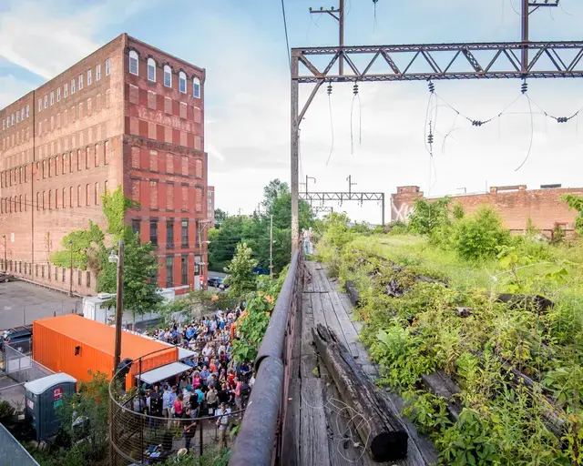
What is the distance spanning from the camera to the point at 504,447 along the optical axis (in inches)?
80.1

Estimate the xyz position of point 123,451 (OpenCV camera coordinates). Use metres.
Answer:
(-3.87, 5.05, 7.97)

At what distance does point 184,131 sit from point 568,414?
37935mm

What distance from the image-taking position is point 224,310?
23844 mm

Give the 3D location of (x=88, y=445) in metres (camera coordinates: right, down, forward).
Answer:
(-4.93, 5.17, 8.41)

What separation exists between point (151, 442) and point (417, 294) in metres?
7.73

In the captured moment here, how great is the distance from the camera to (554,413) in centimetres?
226

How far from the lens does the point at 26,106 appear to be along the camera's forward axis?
148 ft

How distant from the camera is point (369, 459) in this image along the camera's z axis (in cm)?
233

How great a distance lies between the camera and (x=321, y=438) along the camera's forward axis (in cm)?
253

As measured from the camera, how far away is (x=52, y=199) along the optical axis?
39.9 metres

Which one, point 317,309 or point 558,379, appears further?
point 317,309

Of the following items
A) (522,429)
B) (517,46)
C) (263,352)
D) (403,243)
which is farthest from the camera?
(403,243)

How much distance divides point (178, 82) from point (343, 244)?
30.7 meters

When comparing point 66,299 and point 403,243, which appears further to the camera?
point 66,299

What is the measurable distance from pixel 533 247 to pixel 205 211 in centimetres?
3377

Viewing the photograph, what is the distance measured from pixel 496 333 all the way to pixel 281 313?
2288 millimetres

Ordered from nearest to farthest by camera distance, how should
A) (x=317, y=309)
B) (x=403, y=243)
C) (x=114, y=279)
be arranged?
(x=317, y=309) < (x=403, y=243) < (x=114, y=279)

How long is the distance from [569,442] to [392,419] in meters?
1.01

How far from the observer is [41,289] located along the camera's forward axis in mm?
39750

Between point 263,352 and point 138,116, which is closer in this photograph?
point 263,352

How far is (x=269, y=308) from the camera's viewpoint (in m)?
5.86

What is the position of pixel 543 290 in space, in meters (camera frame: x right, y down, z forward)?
(3.42, 0.78, 4.70)
